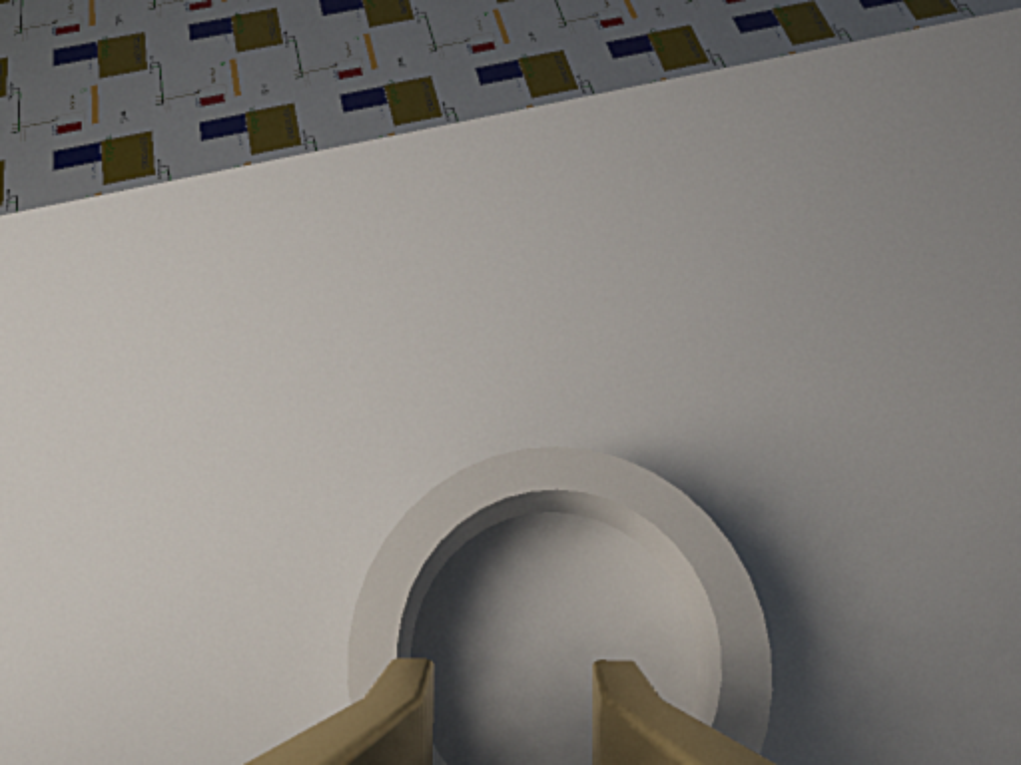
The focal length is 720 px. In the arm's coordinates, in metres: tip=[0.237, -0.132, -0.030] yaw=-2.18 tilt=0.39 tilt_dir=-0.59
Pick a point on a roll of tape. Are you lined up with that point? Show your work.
Roll of tape: pixel (601, 499)
Where the gripper would land: (513, 712)
Offset right in the image ~ 0.022 m
Offset up in the image ~ 0.051 m
Image right, in the arm's axes = (cos(yaw), sin(yaw)) = (cos(-2.18), sin(-2.18)) = (-0.572, -0.820)
Image up, in the arm's axes = (-sin(yaw), cos(yaw)) = (0.820, -0.572)
Move = offset right * image right + offset up * image up = 0.022 * (-0.572, -0.820) + 0.051 * (0.820, -0.572) = (0.029, -0.047) m
Target = tip + move = (0.237, -0.132) + (0.029, -0.047) = (0.266, -0.179) m
Length of the move = sqrt(0.029**2 + (-0.047)**2) = 0.055 m
Lined up (within 0.02 m)? 0.055 >= 0.02, so no
